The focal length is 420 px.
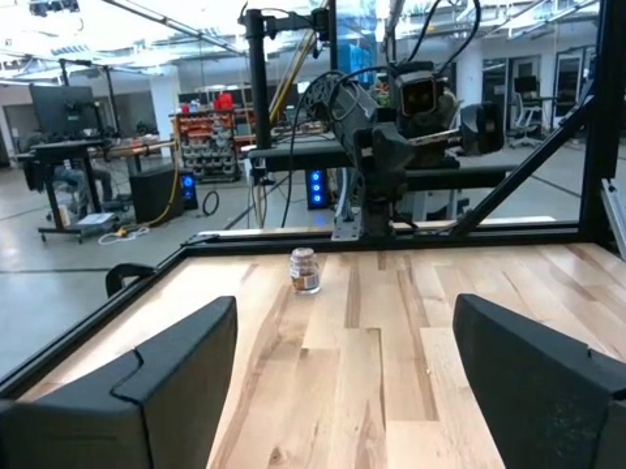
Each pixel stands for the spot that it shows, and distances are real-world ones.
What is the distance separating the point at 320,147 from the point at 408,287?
0.715m

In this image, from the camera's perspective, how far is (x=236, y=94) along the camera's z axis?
16.865ft

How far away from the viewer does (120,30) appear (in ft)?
16.465

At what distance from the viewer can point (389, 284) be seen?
24.32 inches

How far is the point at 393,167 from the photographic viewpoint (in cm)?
52.7

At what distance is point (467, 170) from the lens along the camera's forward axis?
46.91 inches

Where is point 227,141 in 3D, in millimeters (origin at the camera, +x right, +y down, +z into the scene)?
(-1035, -1128, 5109)

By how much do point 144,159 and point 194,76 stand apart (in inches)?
48.52

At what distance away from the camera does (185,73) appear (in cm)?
525.7

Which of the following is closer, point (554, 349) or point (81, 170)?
point (554, 349)

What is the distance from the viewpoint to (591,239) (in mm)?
714

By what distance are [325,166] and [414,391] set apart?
0.917 meters

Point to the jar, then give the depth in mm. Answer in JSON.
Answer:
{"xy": [304, 271], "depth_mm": 604}

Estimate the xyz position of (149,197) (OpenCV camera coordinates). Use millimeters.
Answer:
(-1799, -408, 4614)

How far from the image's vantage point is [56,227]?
4506 millimetres

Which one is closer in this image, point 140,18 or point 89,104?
point 89,104

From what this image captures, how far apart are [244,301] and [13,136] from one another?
251.05 inches

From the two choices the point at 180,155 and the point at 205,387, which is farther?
the point at 180,155
